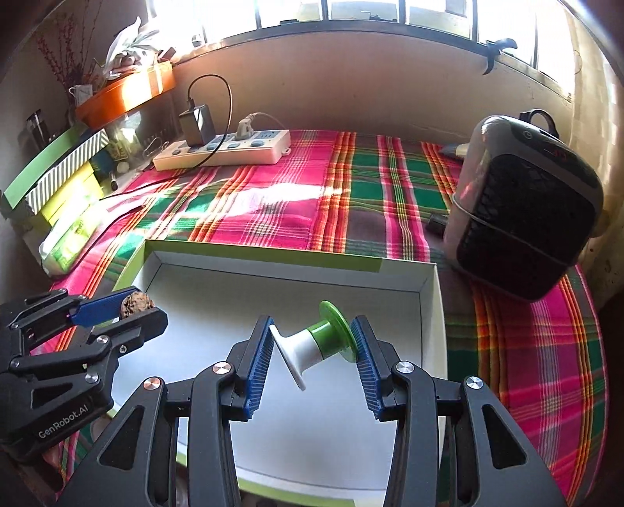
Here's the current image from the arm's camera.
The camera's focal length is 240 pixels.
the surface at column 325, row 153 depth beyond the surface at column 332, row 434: 21 centimetres
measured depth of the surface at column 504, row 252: 13 centimetres
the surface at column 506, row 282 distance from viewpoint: 14 centimetres
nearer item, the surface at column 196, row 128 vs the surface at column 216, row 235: The surface at column 216, row 235
